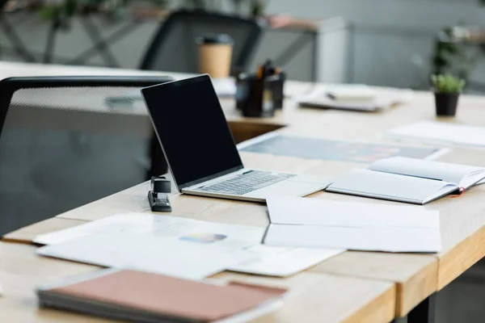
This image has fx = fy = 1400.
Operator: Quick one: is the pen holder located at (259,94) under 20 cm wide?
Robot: yes
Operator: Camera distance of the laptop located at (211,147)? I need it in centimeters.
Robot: 233.6 cm
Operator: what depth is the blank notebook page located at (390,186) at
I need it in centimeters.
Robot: 225.6 cm
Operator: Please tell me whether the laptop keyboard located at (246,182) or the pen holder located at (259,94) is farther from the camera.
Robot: the pen holder
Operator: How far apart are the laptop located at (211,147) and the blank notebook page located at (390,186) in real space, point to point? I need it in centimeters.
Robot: 30.7 cm
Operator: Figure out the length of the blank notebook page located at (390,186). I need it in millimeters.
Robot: 198 mm
